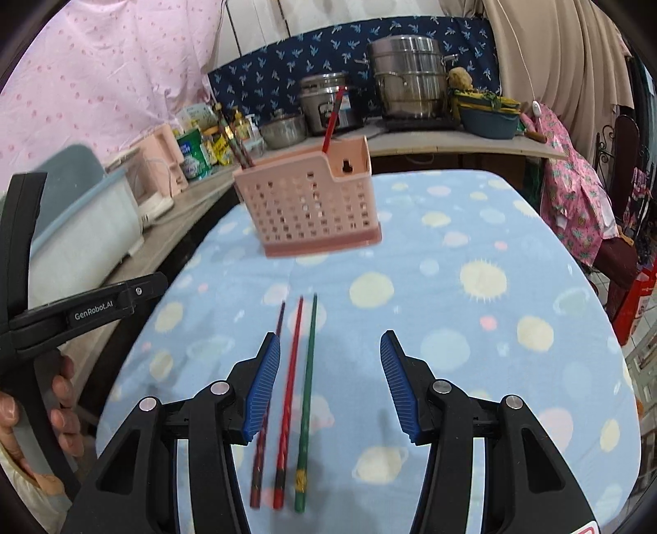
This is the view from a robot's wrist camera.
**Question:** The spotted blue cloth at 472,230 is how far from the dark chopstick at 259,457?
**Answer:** Estimated: 391 mm.

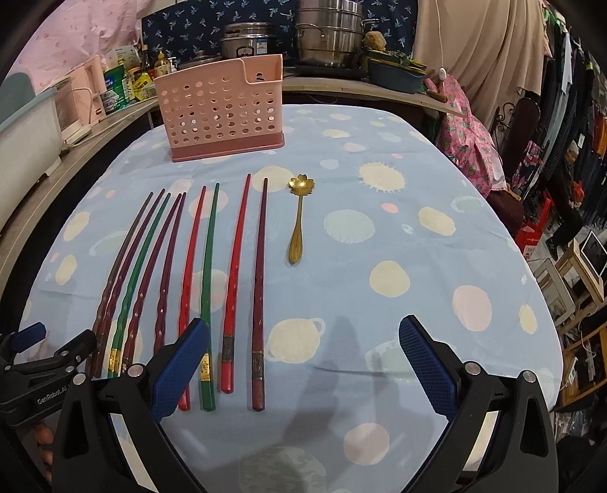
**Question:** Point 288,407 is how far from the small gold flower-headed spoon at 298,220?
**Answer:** Estimated: 165 mm.

